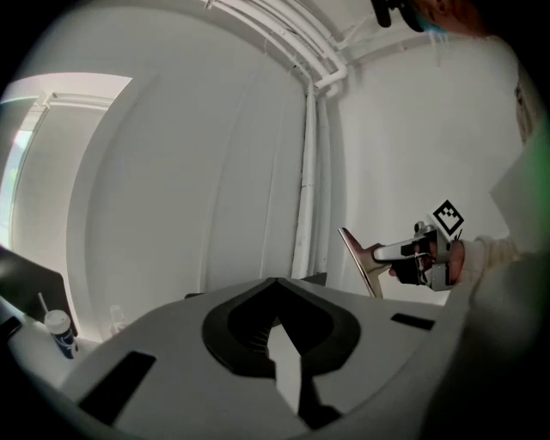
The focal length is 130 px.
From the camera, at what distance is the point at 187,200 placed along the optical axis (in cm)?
43.8

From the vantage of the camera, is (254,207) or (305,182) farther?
(305,182)

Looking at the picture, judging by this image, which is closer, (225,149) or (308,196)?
(225,149)

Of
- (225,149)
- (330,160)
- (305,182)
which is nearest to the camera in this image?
(225,149)

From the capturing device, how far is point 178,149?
40.3cm

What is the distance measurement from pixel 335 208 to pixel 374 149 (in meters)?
0.644

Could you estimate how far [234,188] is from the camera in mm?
564

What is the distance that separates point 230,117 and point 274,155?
12.49 inches

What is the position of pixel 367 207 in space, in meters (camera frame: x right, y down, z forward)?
(0.732, -0.083, 0.913)

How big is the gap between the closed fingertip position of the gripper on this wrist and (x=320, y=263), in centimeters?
83.5

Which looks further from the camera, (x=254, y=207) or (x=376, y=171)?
(x=376, y=171)

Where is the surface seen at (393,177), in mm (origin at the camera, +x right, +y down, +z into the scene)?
(920, -318, 789)

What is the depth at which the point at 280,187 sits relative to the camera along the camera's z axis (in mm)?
743

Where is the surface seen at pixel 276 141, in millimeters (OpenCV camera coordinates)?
(3, -469, 725)

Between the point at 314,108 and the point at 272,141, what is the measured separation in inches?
25.99

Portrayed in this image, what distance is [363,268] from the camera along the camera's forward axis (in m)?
0.211

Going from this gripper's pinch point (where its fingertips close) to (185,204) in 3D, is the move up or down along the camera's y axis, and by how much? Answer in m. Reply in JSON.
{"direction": "up", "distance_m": 0.106}

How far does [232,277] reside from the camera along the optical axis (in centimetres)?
54.8

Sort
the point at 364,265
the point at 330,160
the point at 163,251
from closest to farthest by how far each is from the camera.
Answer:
the point at 364,265, the point at 163,251, the point at 330,160

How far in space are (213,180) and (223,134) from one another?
23.0cm

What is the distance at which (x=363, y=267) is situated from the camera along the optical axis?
0.212 meters

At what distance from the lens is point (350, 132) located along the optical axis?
1.074 meters

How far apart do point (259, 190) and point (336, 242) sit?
0.802 m

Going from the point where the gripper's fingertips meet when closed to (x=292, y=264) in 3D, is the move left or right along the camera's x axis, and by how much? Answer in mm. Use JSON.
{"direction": "right", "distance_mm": 98}

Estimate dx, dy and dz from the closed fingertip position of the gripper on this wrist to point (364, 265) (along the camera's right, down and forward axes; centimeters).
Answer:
(16.3, 3.9, 10.3)

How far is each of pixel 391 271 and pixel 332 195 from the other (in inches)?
40.57

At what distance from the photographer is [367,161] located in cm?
94.5
